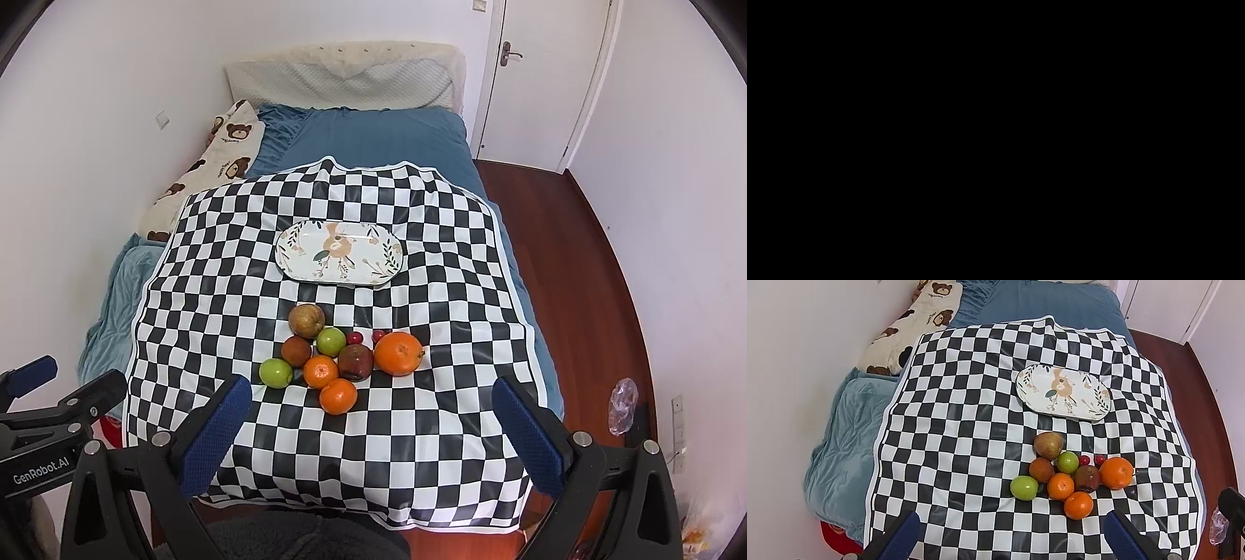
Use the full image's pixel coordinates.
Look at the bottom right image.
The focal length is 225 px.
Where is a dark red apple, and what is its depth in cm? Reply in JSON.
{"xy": [1086, 478], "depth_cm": 47.7}
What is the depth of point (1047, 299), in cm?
127.0
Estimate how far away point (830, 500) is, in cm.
65.1
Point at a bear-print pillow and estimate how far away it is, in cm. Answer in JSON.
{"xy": [915, 317], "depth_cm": 111.9}
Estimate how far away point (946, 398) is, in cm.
54.2
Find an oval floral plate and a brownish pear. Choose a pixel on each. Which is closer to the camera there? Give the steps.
Oval floral plate: pixel (1063, 391), depth ≈ 60.3 cm
Brownish pear: pixel (1047, 445), depth ≈ 48.8 cm
Depths: 48.8 < 60.3
Closer to the camera: brownish pear
